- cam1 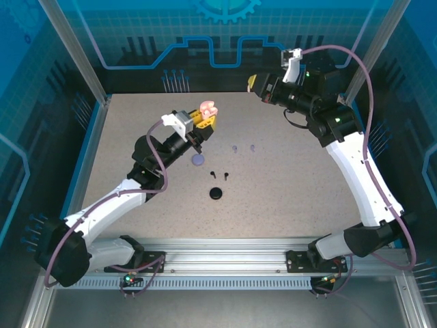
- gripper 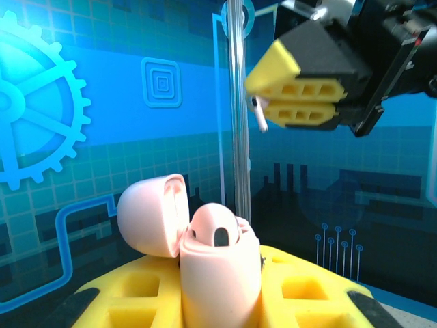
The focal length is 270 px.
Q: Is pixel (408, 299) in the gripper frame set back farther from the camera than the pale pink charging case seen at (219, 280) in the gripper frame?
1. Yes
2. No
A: 1
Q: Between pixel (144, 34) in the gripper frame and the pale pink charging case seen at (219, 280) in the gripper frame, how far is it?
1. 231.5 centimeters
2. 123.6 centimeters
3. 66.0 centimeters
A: 3
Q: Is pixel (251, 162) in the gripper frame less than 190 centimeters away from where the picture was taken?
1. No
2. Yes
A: 2
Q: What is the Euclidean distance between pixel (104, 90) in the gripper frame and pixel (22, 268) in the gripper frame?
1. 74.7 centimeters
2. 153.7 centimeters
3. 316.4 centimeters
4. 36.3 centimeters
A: 4
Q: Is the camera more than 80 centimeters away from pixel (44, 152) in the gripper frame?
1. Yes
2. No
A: 2
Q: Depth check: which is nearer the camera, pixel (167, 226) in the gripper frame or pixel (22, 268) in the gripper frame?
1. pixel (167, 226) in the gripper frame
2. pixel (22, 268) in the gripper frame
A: 1
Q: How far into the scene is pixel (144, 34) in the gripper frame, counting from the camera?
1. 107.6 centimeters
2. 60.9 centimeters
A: 2
